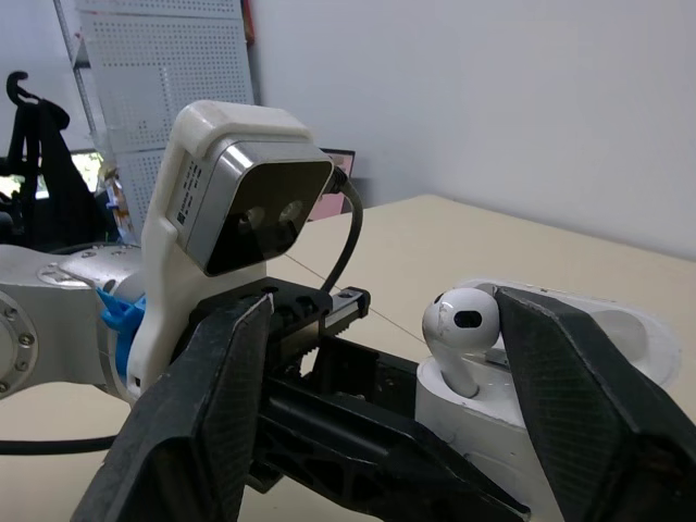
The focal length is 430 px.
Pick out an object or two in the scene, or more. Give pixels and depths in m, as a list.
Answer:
- earbud (461, 324): 0.098 m

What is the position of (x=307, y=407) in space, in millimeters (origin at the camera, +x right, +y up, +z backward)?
(-11, -38, -112)

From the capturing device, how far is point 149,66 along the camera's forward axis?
108.7cm

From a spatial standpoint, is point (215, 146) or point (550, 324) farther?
point (215, 146)

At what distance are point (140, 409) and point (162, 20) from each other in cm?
127.7

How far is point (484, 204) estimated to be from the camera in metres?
0.80

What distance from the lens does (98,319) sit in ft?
0.52

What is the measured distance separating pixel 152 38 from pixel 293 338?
1.21 m

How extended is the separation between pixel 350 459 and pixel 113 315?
0.321ft

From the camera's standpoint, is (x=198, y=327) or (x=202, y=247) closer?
(x=198, y=327)

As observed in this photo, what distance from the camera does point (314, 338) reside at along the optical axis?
0.490ft

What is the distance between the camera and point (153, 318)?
12.3 cm

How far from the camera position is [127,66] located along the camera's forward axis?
1062mm

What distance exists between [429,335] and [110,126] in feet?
3.99

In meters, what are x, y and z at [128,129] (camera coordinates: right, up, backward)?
(-0.575, 0.349, -1.100)

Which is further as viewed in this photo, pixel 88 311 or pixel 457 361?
pixel 88 311

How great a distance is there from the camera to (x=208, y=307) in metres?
0.13

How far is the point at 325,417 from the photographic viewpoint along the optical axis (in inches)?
4.24
